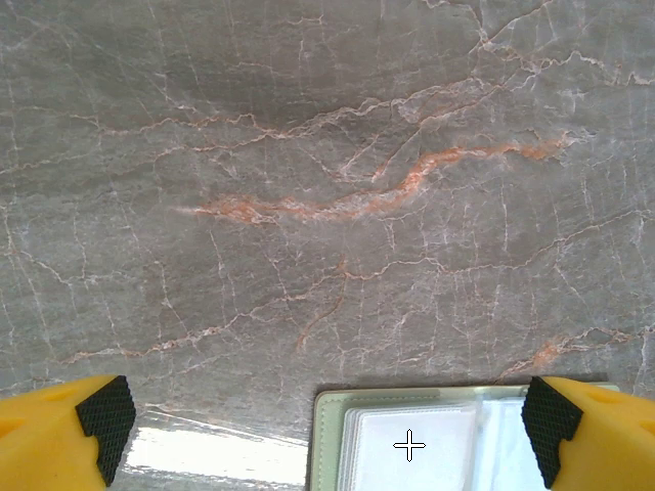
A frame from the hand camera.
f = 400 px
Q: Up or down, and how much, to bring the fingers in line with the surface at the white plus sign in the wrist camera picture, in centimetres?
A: 8.3 cm down
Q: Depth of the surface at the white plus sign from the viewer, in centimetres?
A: 17.5 cm
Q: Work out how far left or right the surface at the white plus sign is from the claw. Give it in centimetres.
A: 3.6 cm right
